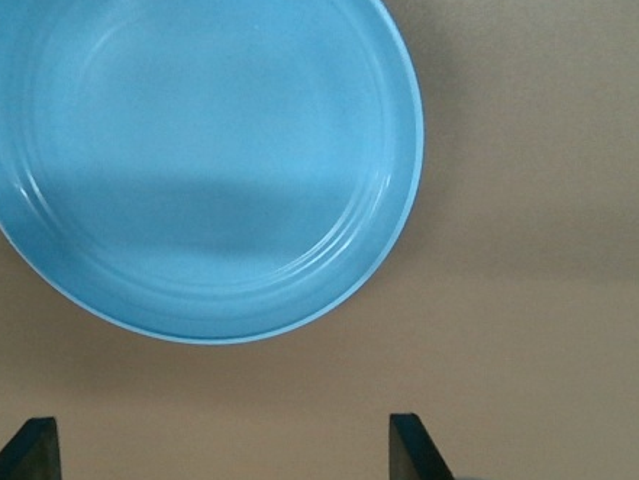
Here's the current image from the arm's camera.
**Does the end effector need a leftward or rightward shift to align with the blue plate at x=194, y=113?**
I'd say left.

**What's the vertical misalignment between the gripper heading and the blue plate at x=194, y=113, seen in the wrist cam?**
Should be 9.6 cm up.

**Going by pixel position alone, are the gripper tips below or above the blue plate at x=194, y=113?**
The gripper tips appear below the blue plate at x=194, y=113 in the picture.

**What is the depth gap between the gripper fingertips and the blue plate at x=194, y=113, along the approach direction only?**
About 9.8 cm along the axis.

